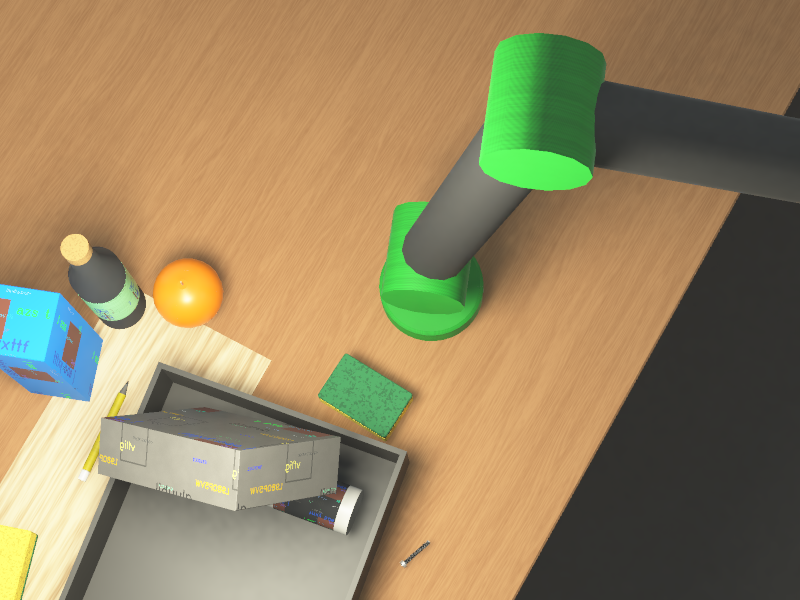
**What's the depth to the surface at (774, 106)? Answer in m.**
1.94

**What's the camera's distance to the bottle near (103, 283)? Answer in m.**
1.76

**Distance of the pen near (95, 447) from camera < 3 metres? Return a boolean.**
true

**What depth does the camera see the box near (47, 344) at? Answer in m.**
1.69

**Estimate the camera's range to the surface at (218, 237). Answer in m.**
1.93

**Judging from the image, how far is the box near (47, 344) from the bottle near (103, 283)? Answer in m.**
0.11

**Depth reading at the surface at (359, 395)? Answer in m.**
1.84

